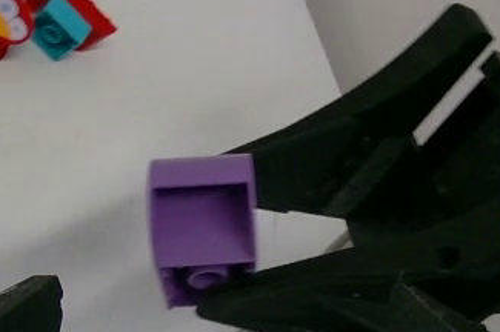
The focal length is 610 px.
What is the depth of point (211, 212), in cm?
18.5
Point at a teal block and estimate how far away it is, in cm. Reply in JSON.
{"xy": [62, 29], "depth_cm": 40.1}
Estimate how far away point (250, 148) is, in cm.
22.8
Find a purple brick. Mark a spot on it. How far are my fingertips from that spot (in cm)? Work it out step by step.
Where the fingertips would meet: pixel (219, 294), depth ≈ 14.9 cm
Purple brick: pixel (202, 197), depth ≈ 18.6 cm
Forward = object depth − fingertip depth = 18.6 − 14.9 = 3.7 cm
Right of the fingertips ≈ -0.7 cm
Down from the fingertips ≈ -2.6 cm
Distance = √(forward² + right² + down²) = √(3.7² + (-0.7)² + (-2.6)²) = 4.6 cm
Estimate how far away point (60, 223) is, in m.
0.40
